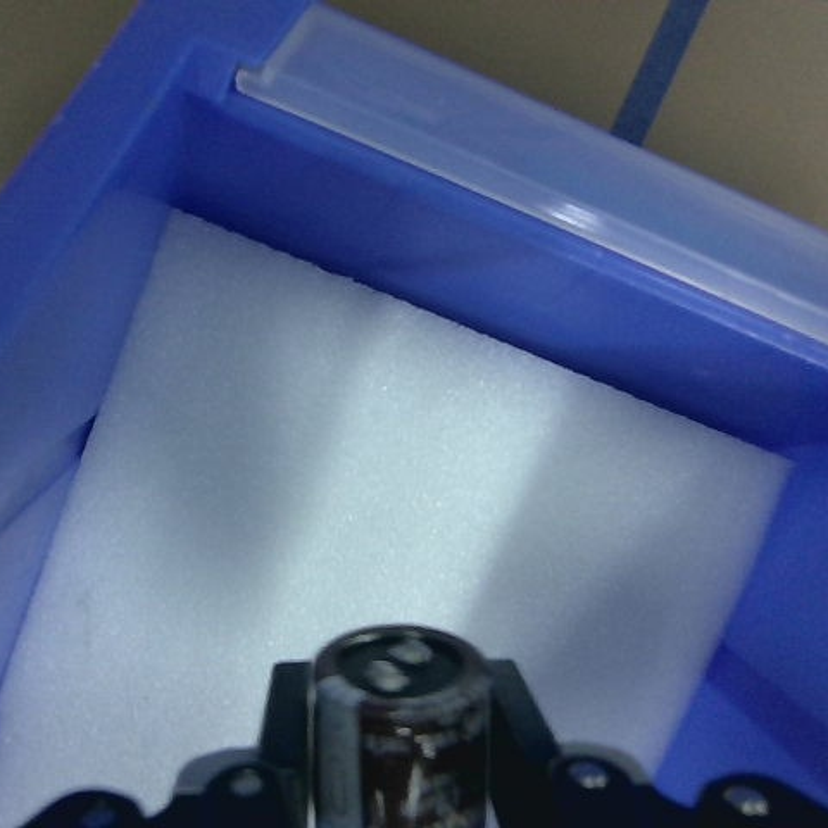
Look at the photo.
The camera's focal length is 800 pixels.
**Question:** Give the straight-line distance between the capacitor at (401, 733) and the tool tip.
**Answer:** Around 42 mm, I'd say.

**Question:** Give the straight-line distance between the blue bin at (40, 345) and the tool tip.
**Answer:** Around 98 mm, I'd say.

